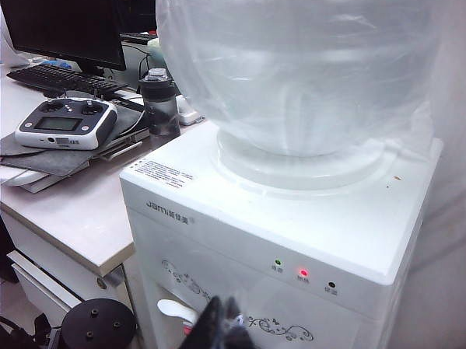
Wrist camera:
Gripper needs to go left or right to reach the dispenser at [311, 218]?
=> Right.
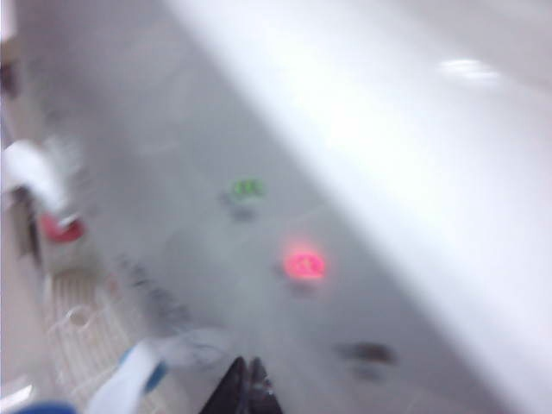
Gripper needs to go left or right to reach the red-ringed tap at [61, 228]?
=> Left.
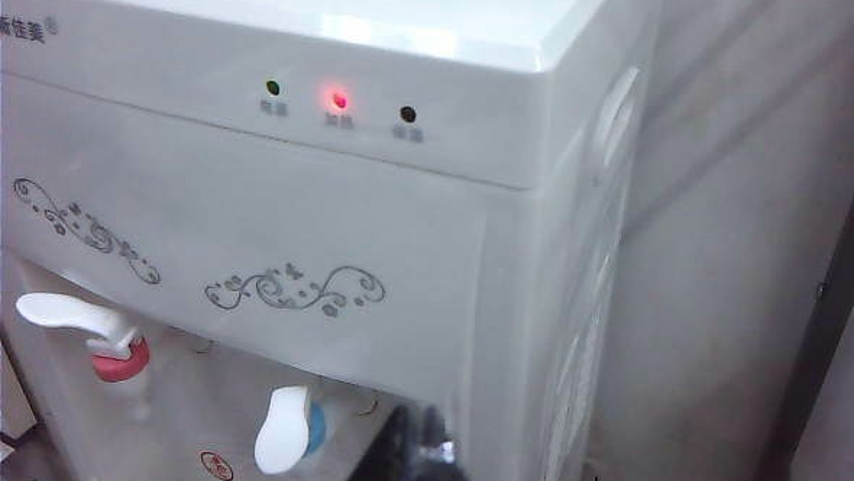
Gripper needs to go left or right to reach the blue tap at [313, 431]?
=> Left.
